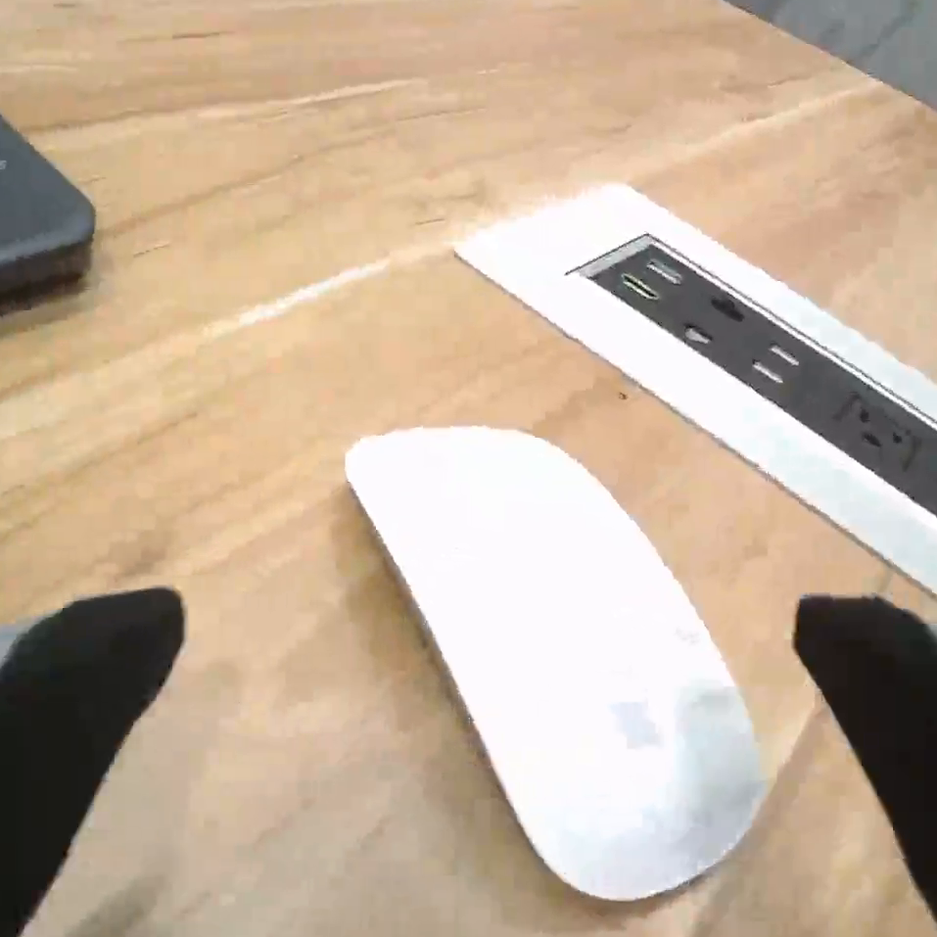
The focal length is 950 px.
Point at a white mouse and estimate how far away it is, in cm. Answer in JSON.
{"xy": [592, 679], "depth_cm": 17.2}
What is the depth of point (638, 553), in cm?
20.3
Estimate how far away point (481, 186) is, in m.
0.361
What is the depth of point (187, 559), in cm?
18.5
